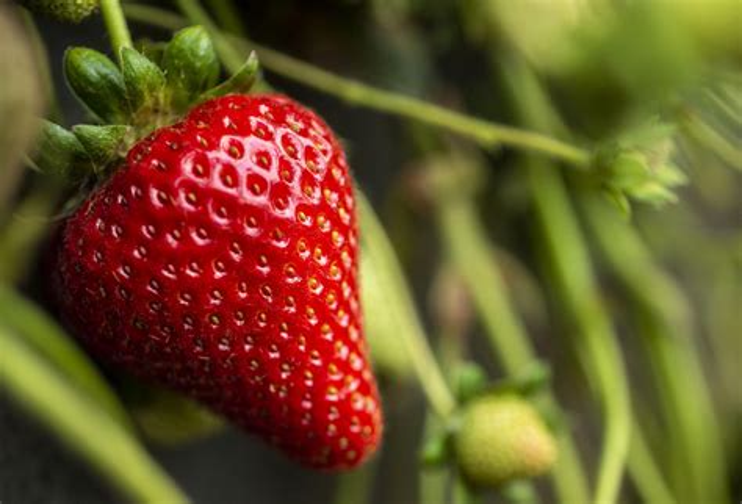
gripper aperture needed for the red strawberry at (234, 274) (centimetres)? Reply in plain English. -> Something like 3.3 centimeters.
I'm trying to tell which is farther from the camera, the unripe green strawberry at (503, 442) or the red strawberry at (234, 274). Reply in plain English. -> Probably the unripe green strawberry.
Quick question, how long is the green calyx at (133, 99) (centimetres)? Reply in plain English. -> Around 2.7 centimeters, longest side.
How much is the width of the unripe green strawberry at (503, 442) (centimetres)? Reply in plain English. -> Just about 1.4 centimeters.
